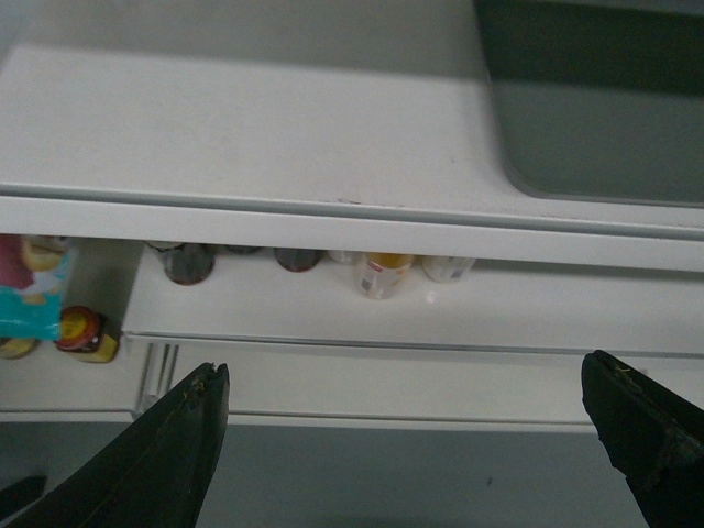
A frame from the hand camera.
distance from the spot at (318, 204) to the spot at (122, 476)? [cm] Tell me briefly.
Just about 24.0 cm.

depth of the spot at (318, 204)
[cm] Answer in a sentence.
It's 29.2 cm away.

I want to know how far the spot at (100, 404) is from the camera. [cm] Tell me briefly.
Around 71.5 cm.

